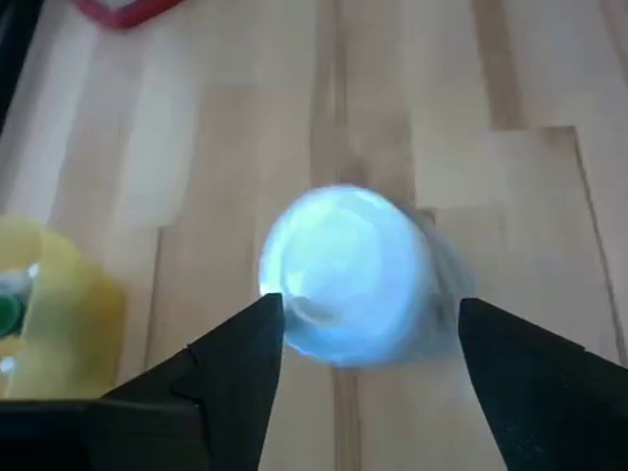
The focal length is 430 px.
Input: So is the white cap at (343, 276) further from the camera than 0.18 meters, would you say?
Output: No.
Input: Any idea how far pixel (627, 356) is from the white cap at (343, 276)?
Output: Approx. 0.148 meters.
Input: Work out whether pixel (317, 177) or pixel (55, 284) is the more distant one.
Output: Pixel (317, 177).
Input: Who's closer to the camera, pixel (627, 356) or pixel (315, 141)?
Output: Pixel (627, 356).
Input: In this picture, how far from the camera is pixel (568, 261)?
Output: Approx. 0.199 meters.
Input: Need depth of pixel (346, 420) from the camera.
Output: Approx. 0.192 meters.
